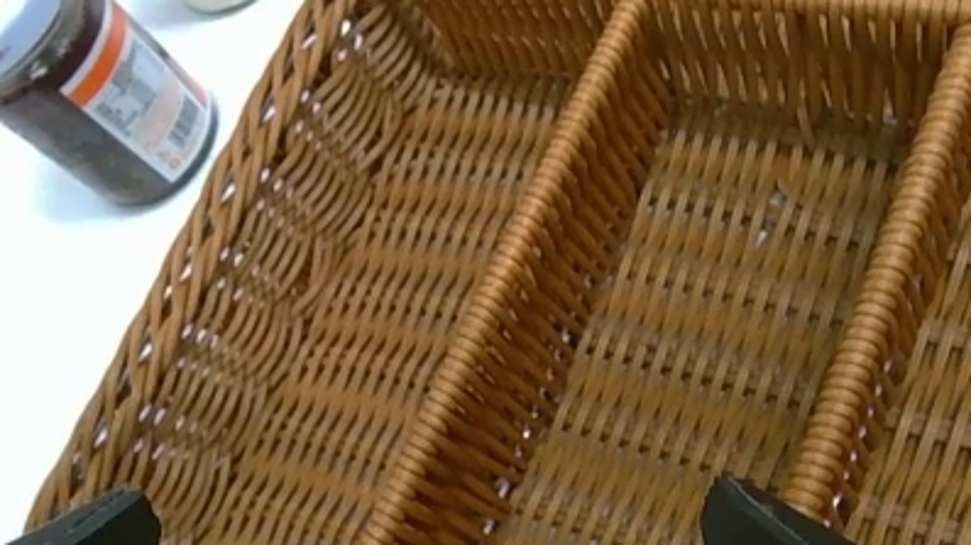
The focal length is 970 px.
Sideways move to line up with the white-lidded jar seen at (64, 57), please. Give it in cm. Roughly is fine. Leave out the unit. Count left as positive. 13
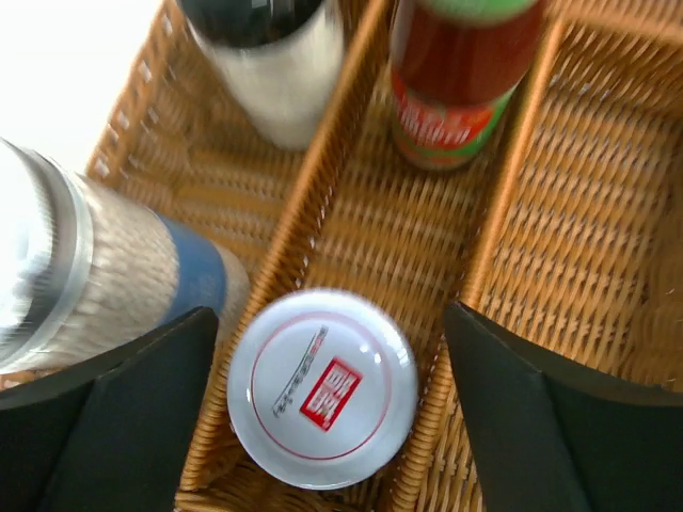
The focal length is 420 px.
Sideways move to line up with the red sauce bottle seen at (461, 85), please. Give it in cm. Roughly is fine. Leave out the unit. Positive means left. -5
